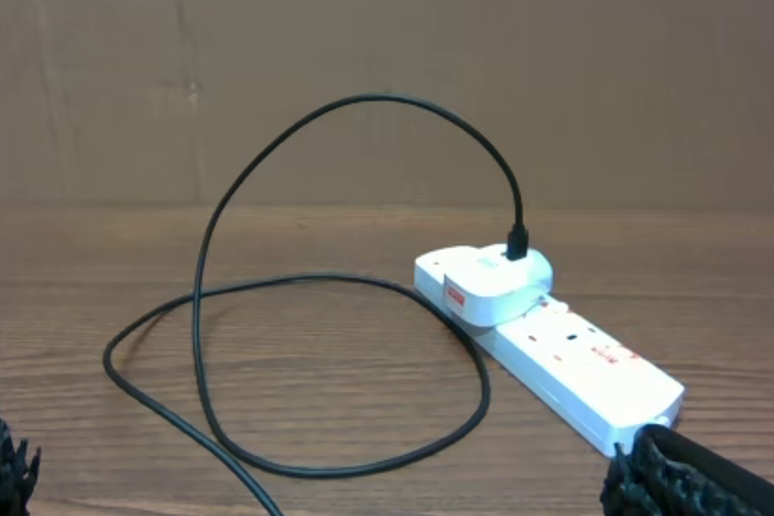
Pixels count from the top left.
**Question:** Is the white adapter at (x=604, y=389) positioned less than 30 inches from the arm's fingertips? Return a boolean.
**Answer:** True

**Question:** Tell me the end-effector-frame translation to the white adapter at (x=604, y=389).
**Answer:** Right: 5.8 inches, down: 5.8 inches, forward: 7.7 inches

